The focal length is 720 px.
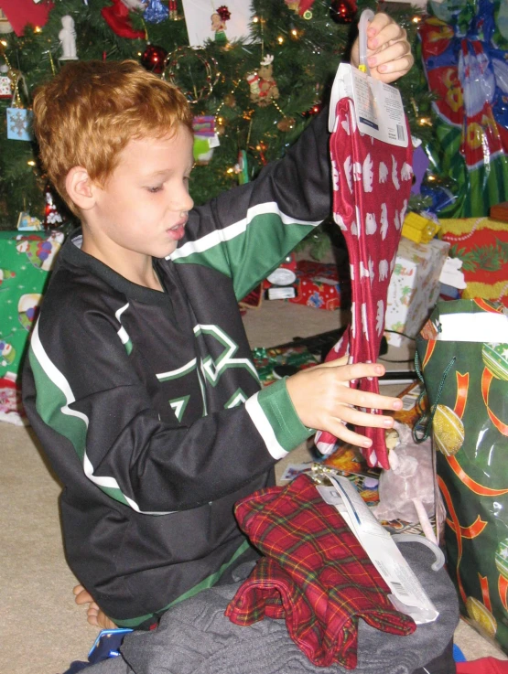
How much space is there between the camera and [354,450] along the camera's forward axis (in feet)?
4.83

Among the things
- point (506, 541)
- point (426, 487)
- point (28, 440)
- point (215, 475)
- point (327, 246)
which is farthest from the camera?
point (327, 246)

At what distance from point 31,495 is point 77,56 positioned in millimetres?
1135

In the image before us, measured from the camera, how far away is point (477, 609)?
1091 mm

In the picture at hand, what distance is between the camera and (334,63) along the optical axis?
75.9 inches

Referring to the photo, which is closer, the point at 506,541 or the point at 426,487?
the point at 506,541

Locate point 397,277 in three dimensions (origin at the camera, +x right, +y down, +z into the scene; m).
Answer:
(0.41, -0.17, 2.06)

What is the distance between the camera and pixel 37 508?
1.48 metres

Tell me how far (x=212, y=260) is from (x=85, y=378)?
33 centimetres

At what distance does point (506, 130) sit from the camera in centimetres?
254

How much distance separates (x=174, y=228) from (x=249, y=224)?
18 centimetres

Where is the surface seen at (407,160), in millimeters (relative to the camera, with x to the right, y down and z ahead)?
(228, -262, 1073)

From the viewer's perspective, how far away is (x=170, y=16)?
1888mm

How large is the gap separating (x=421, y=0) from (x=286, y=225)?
1.80 m

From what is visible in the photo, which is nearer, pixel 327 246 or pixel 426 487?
pixel 426 487

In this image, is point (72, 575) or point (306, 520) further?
point (72, 575)

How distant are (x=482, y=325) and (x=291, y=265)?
140 cm

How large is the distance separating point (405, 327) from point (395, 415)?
627 millimetres

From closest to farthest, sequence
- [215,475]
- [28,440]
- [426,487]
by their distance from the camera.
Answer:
[215,475] < [426,487] < [28,440]

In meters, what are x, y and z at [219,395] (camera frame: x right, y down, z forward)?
(-0.06, 0.09, 1.15)

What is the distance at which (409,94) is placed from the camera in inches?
83.0

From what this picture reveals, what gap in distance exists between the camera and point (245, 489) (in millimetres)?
1154

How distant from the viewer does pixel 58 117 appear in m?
1.01
